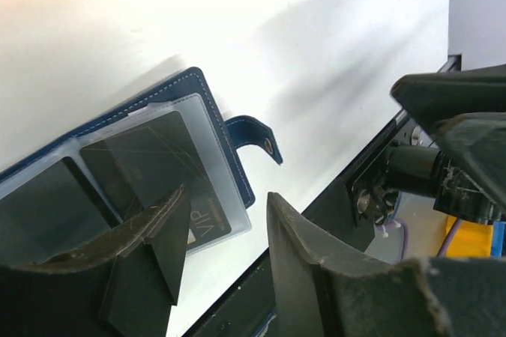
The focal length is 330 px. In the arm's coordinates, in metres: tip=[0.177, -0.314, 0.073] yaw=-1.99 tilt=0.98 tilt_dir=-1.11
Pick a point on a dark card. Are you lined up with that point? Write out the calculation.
Dark card: at (142, 161)
Where the gripper would land, going straight down: (182, 182)
Gap right in the image: about -0.018 m
Gap up in the image: about 0.013 m
Image right, in the arm's axes = (cos(yaw), sin(yaw)) = (cos(-1.99), sin(-1.99)) = (-0.407, -0.913)
Image up, in the arm's axes = (-sin(yaw), cos(yaw)) = (0.913, -0.407)
Move = gap right * image right + gap up * image up = -0.018 * (-0.407, -0.913) + 0.013 * (0.913, -0.407) = (0.019, 0.011) m
Goal = tip + move = (0.177, -0.314) + (0.019, 0.011) = (0.196, -0.303) m
Distance to move = sqrt(0.019^2 + 0.011^2) = 0.022 m
Lined up (within 0.02 m)? 0.022 >= 0.02, so no
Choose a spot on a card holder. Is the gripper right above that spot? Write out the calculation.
Card holder: at (56, 160)
Where the gripper would land, going straight down: (182, 182)
Gap right in the image: about -0.055 m
Gap up in the image: about 0.016 m
Image right, in the arm's axes = (cos(yaw), sin(yaw)) = (cos(-1.99), sin(-1.99)) = (-0.407, -0.913)
Image up, in the arm's axes = (-sin(yaw), cos(yaw)) = (0.913, -0.407)
Move = gap right * image right + gap up * image up = -0.055 * (-0.407, -0.913) + 0.016 * (0.913, -0.407) = (0.037, 0.044) m
Goal = tip + move = (0.177, -0.314) + (0.037, 0.044) = (0.214, -0.270) m
Distance to move = sqrt(0.037^2 + 0.044^2) = 0.057 m
Lined up (within 0.02 m)? 0.057 >= 0.02, so no
